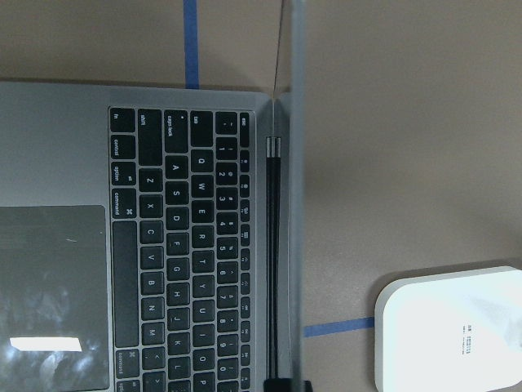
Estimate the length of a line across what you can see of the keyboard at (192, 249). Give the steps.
Actual size ≈ 10.6 cm
Edges: (112, 249), (253, 249)
Size in the image = 253 − 112 = 141 px
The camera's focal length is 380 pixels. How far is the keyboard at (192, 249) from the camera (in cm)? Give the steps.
Depth = focal length × actual size ÷ size in the image = 380 × 10.6 ÷ 141 = 28.6 cm
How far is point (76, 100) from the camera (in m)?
0.264
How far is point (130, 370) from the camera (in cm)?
28.8
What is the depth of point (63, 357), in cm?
27.6
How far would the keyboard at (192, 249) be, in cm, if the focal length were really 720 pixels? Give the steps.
Depth = focal length × actual size ÷ size in the image = 720 × 10.6 ÷ 141 = 54.1 cm
